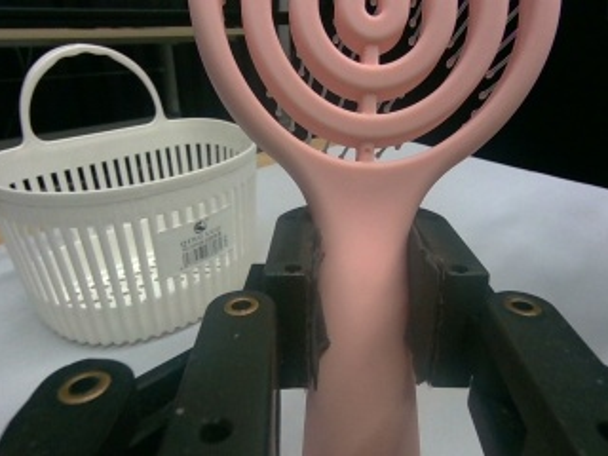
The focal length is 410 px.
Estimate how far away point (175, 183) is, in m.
0.210
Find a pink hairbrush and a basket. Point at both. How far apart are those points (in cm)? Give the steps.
Pink hairbrush: at (485, 37), depth ≈ 7.3 cm
Basket: at (122, 204), depth ≈ 19.8 cm
Offset in the image plane ≈ 12.6 cm
Depth offset = 19.8 − 7.3 = 12.5 cm
Straight-line distance = √(offset in the image plane² + depth offset²) = √(12.6² + 12.5²) = 17.7 cm
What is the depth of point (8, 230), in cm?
21.0
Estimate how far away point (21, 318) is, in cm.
26.4
